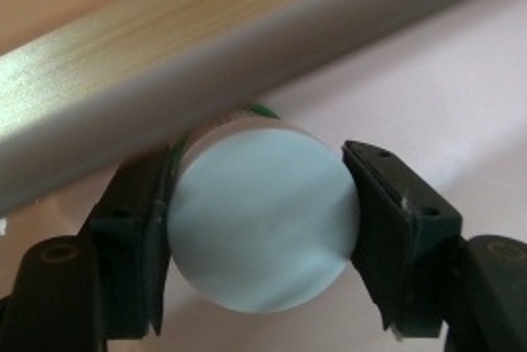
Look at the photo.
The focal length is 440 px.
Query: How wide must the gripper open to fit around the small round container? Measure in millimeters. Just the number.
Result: 40
